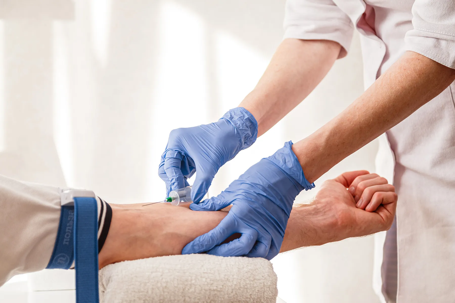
[INFO] the blue nitrile glove at (x=254, y=208) or the blue tourniquet strap at (x=64, y=241) nearer camera: The blue tourniquet strap
[INFO] depth of pixel (x=5, y=219): 476 millimetres
[INFO] pixel (x=359, y=136) depth: 650 millimetres
[INFO] camera range to pixel (x=265, y=181): 642 millimetres
[INFO] range to pixel (x=402, y=19): 759 millimetres
